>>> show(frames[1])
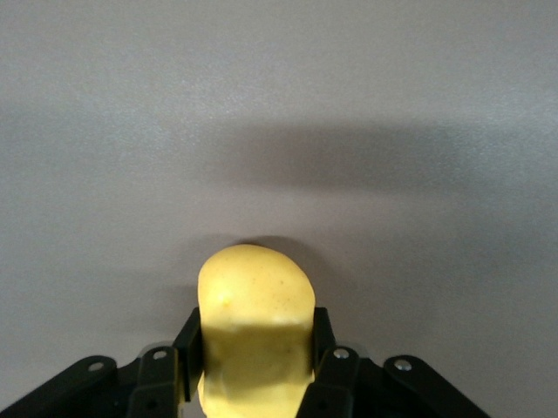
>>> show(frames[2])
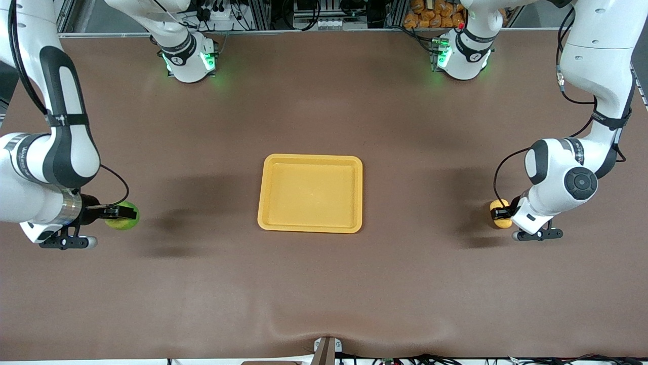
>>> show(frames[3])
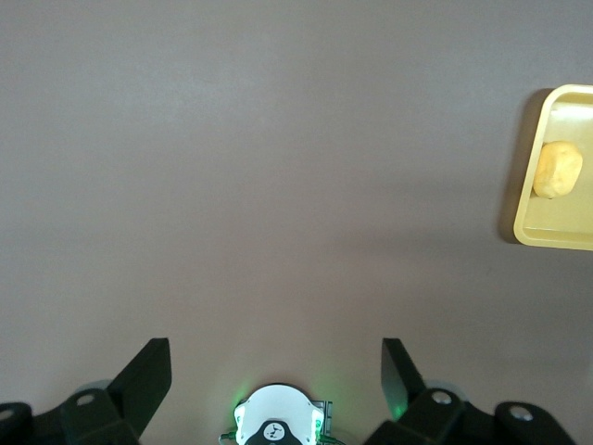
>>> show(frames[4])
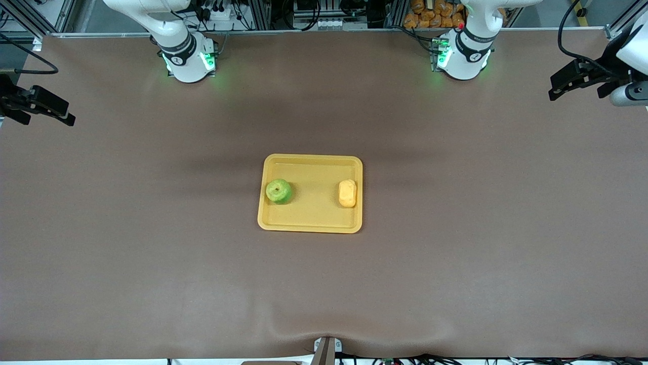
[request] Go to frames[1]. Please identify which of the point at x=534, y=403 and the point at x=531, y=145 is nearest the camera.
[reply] The point at x=531, y=145.
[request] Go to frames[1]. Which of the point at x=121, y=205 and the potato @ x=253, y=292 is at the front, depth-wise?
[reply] The potato @ x=253, y=292.
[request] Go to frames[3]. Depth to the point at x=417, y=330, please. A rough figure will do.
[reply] 69 centimeters.
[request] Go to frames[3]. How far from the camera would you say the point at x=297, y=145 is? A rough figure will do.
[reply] 61 centimeters.
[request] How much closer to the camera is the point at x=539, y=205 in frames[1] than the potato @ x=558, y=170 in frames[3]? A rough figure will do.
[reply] 44 centimeters.
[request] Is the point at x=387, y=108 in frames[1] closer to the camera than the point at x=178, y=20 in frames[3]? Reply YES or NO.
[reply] YES.
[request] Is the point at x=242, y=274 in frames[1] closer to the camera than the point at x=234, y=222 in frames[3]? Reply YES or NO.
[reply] YES.
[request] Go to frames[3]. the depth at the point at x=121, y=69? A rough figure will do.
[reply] 60 centimeters.
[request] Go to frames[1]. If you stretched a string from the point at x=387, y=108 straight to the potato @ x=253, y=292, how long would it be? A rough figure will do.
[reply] 10 centimeters.
